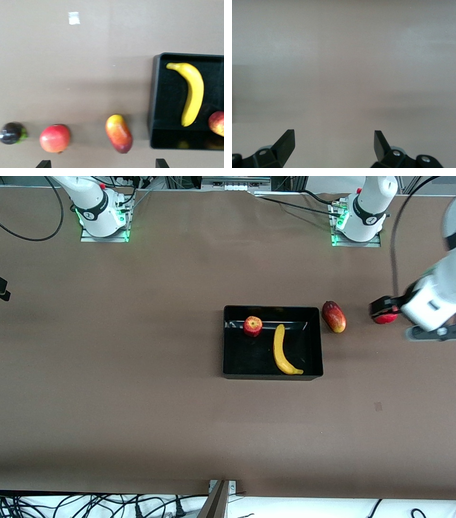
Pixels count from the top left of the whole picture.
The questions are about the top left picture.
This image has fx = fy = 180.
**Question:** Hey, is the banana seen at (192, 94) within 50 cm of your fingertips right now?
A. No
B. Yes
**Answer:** B

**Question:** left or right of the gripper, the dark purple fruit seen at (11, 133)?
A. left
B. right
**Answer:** A

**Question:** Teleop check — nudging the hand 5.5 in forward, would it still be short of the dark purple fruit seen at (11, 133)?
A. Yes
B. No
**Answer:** A

